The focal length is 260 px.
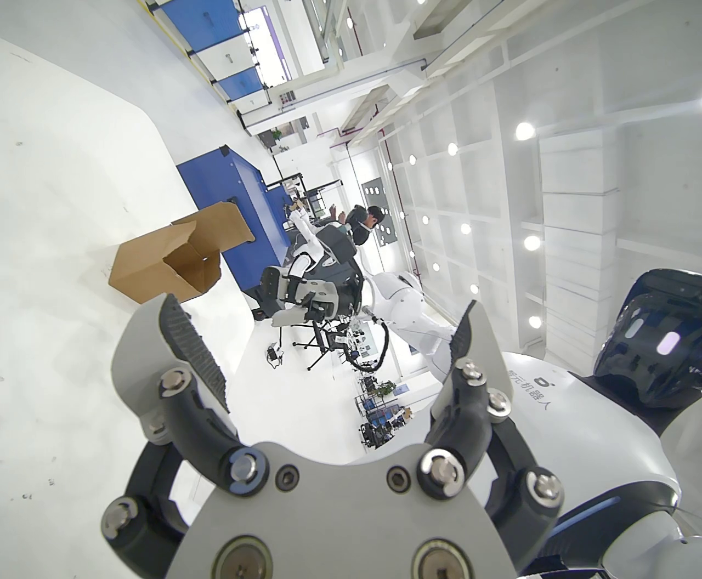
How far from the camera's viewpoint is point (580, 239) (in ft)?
10.847

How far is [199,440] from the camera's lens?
0.065m

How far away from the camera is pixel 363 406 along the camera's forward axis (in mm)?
5844

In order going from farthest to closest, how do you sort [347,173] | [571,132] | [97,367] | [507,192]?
[347,173]
[507,192]
[571,132]
[97,367]

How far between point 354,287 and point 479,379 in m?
0.340

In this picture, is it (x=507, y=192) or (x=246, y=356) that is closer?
(x=246, y=356)

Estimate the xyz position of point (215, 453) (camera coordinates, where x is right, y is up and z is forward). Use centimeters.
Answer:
(-3.1, -3.9, 6.3)

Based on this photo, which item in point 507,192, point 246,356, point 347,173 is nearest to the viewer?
point 246,356

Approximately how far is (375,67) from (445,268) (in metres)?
4.365

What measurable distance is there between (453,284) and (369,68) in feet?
15.648

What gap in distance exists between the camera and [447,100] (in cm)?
433.3

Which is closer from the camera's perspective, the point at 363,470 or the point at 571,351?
the point at 363,470

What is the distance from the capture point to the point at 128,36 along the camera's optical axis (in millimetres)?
2110

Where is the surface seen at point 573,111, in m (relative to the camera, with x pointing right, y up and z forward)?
(2.582, 2.071, 2.678)

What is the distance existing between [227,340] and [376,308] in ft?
1.178

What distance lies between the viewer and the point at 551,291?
4.104m

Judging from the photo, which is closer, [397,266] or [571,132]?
[571,132]

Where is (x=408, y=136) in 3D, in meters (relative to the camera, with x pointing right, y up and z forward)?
(1.513, 3.611, 5.795)

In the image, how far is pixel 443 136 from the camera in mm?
4799

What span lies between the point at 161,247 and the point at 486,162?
494.0 cm

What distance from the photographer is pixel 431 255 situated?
6.708 m

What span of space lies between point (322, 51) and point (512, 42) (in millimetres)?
3998

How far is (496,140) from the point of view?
3709 millimetres
